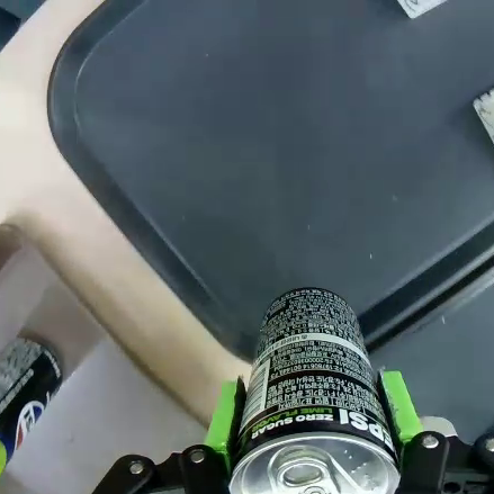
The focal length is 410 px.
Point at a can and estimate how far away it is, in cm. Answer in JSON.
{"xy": [314, 460], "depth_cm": 9.6}
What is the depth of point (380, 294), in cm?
26.0
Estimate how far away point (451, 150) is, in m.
0.229
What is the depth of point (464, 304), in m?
0.266
